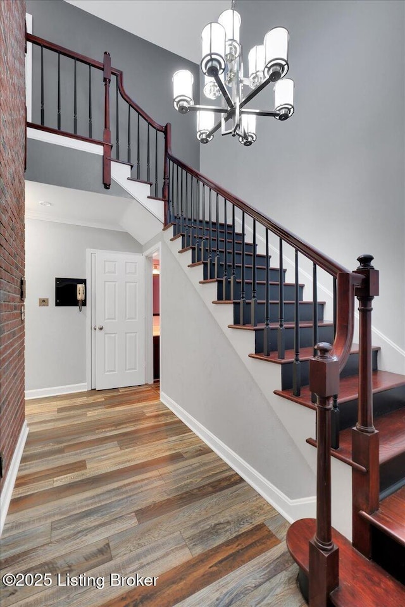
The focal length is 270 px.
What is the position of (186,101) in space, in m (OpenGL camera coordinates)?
(-0.11, 1.38, -1.86)

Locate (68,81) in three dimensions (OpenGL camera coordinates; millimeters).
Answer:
(-1888, 3130, -3836)

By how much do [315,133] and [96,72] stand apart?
3424 millimetres

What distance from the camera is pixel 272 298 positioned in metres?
2.58

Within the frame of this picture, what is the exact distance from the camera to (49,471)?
208 cm

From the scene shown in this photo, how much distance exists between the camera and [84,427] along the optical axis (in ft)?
9.14

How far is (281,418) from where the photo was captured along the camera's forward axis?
5.24 ft

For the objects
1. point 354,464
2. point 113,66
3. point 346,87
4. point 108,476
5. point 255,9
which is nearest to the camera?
point 354,464

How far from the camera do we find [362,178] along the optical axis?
236cm

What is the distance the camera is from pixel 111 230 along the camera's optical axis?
401cm

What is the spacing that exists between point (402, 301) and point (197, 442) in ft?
6.84

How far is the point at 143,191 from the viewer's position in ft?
10.2

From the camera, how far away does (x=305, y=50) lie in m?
2.88

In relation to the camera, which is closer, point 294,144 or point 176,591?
point 176,591

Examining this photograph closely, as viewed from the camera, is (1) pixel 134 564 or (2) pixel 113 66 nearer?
(1) pixel 134 564

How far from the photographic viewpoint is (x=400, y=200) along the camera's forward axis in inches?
82.8

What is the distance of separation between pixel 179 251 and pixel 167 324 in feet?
3.21

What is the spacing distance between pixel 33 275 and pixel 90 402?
1.82 m

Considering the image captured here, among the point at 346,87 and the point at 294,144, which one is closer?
the point at 346,87

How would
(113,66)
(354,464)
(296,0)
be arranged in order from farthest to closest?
(113,66), (296,0), (354,464)

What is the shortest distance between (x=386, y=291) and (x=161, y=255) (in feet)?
7.80

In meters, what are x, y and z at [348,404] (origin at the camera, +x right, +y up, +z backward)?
(0.83, -0.58, -1.55)

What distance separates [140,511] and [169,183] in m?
3.16
